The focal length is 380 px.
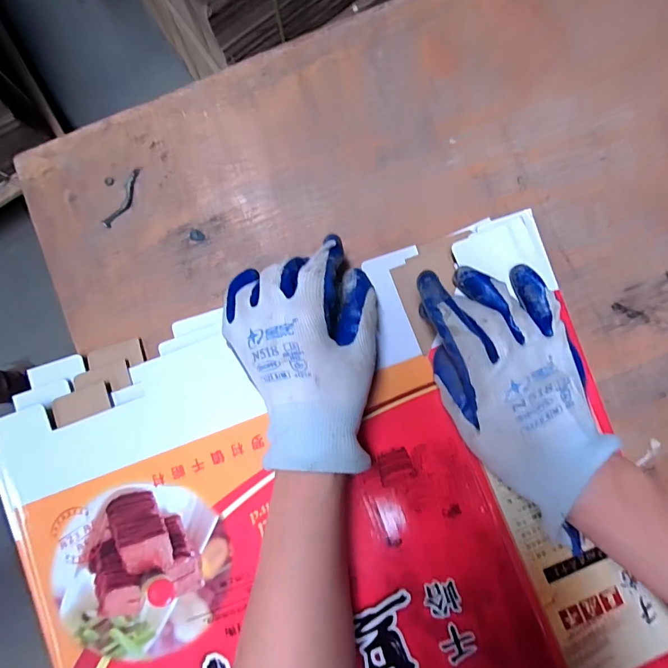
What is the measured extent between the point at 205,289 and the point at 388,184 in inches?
7.24

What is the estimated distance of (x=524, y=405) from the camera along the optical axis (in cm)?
24.3

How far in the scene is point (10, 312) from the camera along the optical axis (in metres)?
1.405

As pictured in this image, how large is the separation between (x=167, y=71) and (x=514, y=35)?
1371 millimetres

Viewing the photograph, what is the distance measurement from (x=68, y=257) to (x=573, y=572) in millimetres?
475

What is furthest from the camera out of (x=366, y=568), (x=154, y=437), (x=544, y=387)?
(x=154, y=437)

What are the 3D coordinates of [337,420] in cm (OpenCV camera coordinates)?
(0.2, 5.4, 24.1)

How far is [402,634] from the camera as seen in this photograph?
11.03 inches

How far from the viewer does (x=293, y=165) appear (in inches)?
13.38

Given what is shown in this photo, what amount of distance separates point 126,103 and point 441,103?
4.476ft

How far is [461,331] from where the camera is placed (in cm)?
24.8

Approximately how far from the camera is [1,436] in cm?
30.4

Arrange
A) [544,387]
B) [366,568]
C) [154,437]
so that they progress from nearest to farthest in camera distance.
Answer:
[544,387]
[366,568]
[154,437]

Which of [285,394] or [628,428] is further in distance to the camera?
[628,428]

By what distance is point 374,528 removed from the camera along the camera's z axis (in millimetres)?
288

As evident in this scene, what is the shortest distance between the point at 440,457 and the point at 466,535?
0.194 feet

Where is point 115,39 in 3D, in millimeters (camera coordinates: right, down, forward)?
(-714, -963, 1246)

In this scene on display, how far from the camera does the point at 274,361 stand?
9.70 inches

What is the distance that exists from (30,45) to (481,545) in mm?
1718

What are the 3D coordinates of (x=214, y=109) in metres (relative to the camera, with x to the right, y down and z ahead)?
(-0.108, -0.203, 0.344)

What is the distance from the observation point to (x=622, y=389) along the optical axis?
31.4cm

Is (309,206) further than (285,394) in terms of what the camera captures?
Yes

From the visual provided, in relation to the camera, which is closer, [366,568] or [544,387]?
[544,387]
